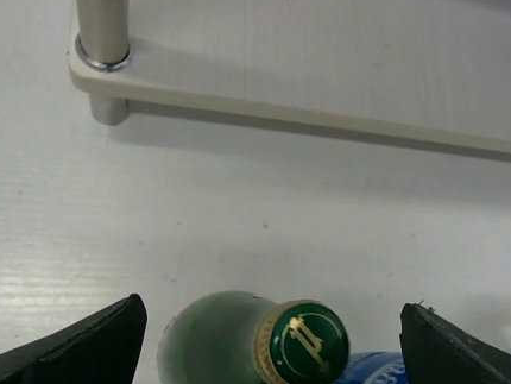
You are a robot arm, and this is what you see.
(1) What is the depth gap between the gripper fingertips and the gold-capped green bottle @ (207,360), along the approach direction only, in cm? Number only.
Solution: 0.6
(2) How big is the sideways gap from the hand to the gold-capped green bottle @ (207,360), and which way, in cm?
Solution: left: 2.7
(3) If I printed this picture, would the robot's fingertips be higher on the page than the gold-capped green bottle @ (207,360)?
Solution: yes
